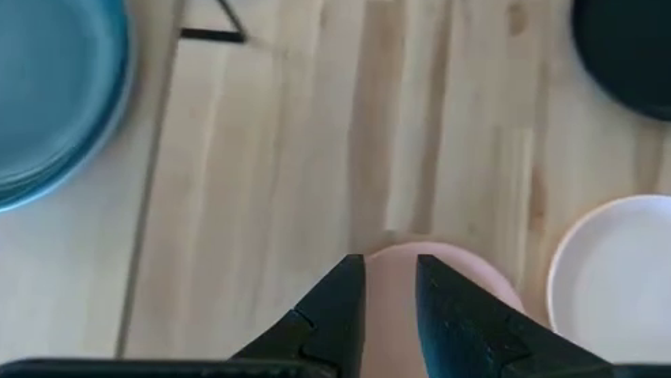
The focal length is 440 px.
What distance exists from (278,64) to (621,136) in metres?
0.339

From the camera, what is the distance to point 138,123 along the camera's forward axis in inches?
11.58

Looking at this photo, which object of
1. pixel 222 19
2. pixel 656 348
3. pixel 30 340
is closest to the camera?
pixel 30 340

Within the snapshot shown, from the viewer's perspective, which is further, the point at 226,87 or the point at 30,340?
the point at 226,87

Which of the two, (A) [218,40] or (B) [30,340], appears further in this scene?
(A) [218,40]

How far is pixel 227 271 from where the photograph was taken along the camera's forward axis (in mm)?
424

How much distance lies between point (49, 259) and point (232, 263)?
0.163 metres

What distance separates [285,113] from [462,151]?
0.176 metres

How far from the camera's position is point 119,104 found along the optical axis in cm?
26.8

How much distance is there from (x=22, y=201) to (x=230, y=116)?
0.713ft

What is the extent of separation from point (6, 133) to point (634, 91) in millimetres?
502

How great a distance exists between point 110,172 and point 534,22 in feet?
1.309

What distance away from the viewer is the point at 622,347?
1.245 feet

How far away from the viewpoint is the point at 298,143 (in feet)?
1.424

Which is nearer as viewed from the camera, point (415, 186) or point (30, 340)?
point (30, 340)

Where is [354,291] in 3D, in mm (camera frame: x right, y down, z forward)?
(4, 19, 82)

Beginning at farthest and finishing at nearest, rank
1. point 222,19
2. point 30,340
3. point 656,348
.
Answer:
point 222,19 > point 656,348 > point 30,340

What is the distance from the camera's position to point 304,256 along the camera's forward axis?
0.419 metres

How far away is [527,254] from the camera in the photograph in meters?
0.399

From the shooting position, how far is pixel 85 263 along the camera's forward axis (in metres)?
0.286

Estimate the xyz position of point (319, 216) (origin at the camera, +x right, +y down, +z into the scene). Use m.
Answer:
(-0.015, 0.027, 0.423)

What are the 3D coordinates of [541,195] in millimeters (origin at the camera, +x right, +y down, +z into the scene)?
(194, 6, 405)

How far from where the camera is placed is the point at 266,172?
433mm
